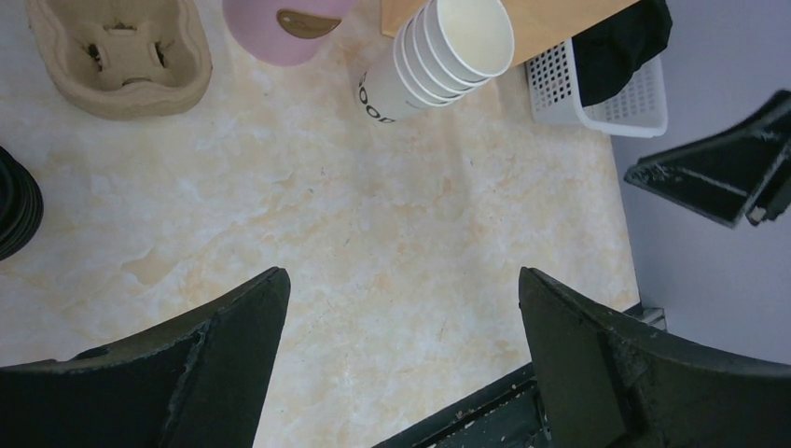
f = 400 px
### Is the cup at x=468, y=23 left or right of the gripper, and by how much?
right by 6.0 centimeters

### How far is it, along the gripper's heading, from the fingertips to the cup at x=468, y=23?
~29.1 centimeters

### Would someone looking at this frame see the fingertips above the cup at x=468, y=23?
no

